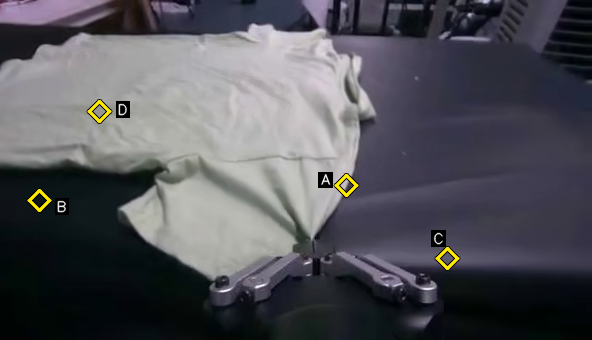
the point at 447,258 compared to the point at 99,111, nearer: point at 447,258
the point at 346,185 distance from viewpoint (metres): 0.293
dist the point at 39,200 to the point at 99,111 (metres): 0.150
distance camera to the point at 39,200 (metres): 0.277
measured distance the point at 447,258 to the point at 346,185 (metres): 0.106
